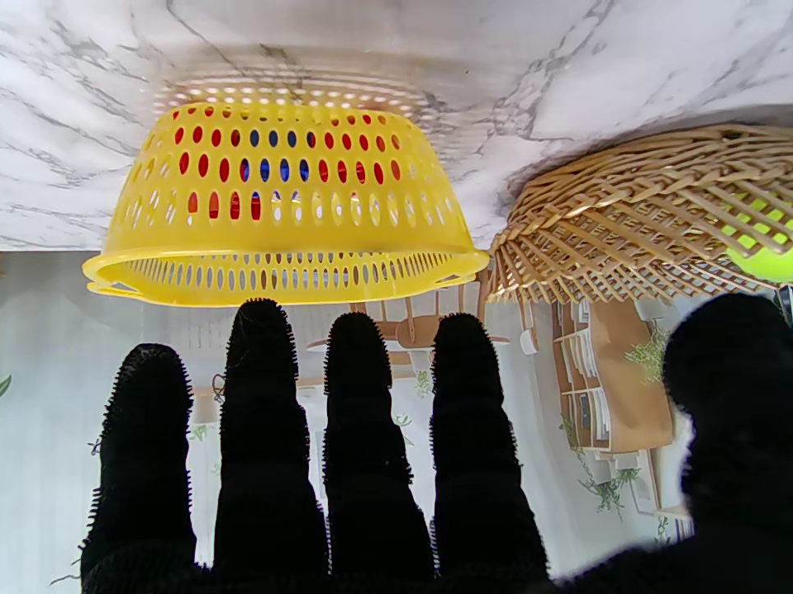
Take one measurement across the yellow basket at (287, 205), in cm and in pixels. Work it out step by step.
True size ≈ 12.8 cm
Opposite edges: (117, 205), (458, 205)
Size in the image = 458 - 117 = 341 px
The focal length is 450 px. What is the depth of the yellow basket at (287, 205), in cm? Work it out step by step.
Depth = focal length · true size / size in the image = 450 · 12.8 / 341 = 16.9 cm
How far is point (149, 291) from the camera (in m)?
0.24
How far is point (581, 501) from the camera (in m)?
0.89
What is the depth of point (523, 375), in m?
0.90
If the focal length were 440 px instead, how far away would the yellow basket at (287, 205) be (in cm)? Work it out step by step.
Depth = focal length · true size / size in the image = 440 · 12.8 / 341 = 16.5 cm
